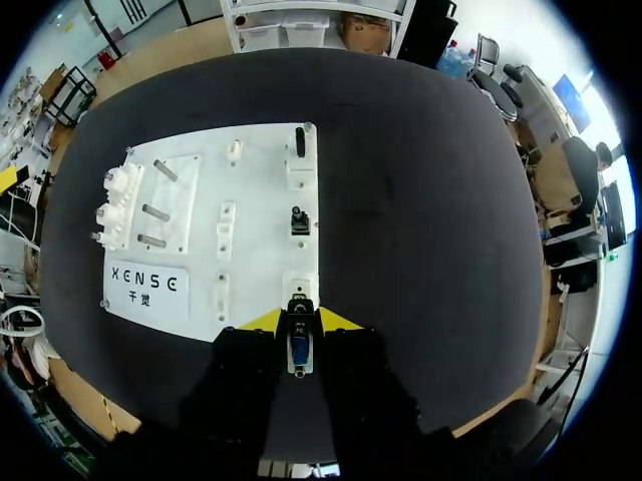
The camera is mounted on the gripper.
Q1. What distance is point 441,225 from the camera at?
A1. Approx. 8.8 inches

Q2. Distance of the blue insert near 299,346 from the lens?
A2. Approx. 3.8 inches

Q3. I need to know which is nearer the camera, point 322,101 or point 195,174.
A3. Point 195,174

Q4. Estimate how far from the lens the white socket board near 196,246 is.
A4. Approx. 8.0 inches

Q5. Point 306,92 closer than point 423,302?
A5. No

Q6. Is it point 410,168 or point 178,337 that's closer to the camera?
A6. Point 178,337

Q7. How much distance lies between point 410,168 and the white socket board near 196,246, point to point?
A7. Approx. 10.5 inches

